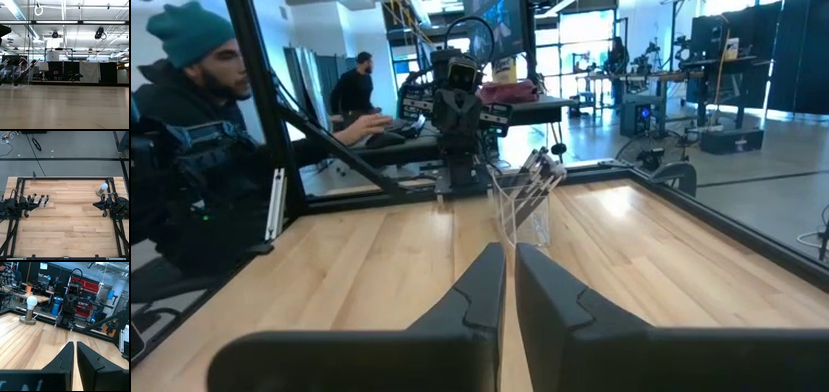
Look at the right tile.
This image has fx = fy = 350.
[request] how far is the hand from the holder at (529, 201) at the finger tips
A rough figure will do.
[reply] roughly 41 cm
